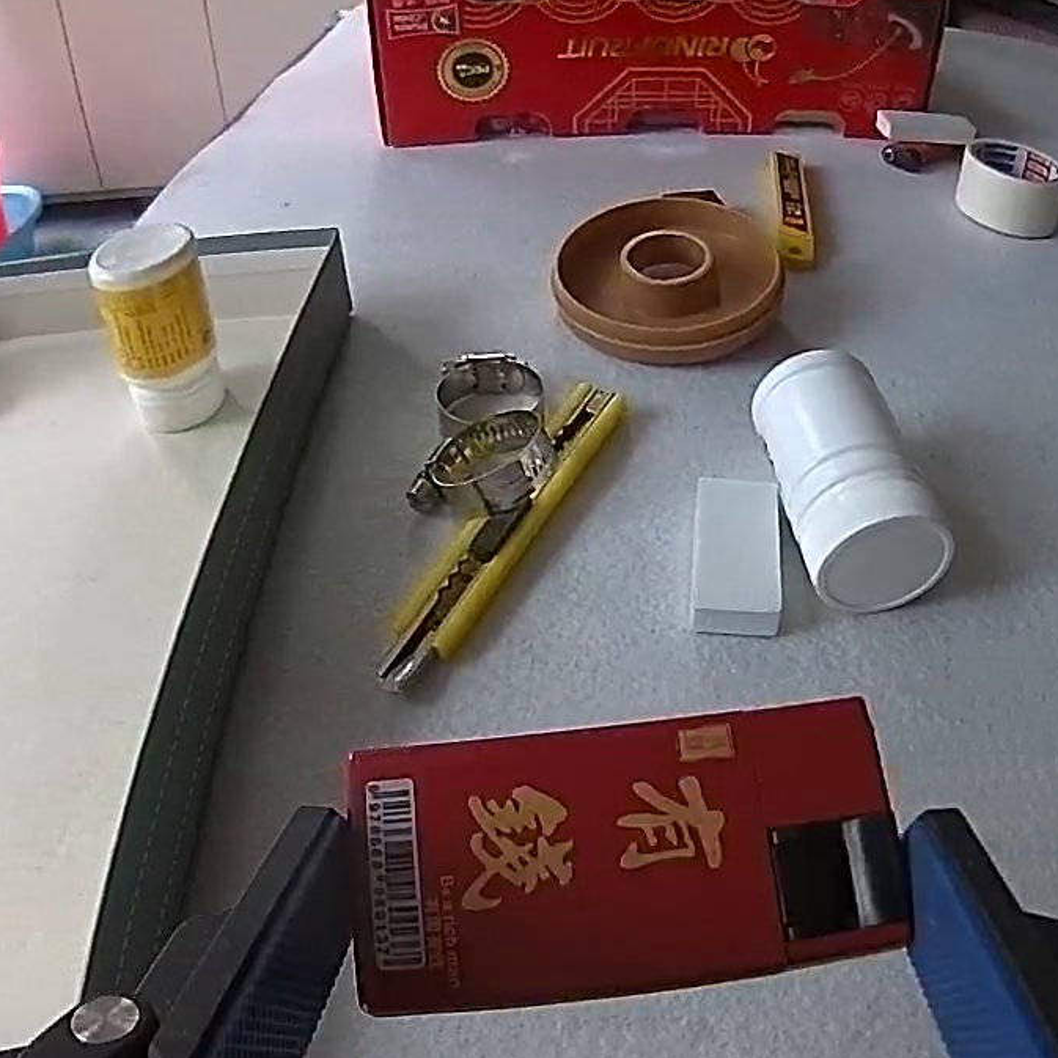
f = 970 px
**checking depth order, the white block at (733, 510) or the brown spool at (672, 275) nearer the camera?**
the white block

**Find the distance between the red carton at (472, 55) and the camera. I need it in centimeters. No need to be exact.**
42 cm

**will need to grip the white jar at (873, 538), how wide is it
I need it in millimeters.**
33 mm

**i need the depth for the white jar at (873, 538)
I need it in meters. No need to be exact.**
0.23 m

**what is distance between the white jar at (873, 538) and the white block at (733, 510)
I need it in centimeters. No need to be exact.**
5 cm

